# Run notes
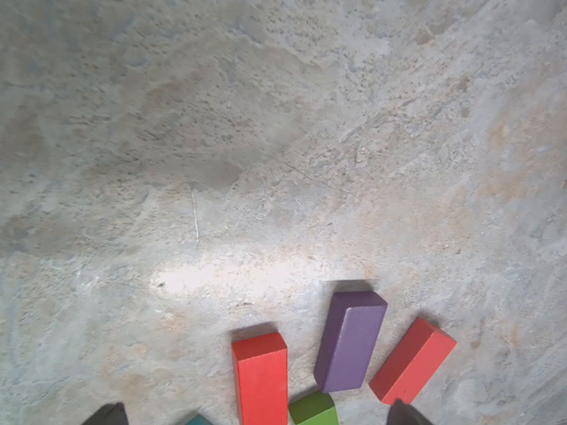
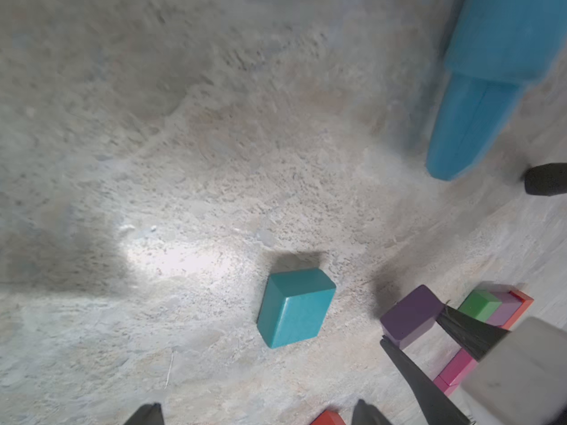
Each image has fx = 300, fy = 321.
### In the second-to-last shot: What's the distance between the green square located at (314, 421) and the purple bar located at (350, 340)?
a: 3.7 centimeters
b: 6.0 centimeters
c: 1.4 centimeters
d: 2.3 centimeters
b: 6.0 centimeters

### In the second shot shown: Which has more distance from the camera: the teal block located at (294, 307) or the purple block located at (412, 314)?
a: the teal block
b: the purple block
b: the purple block

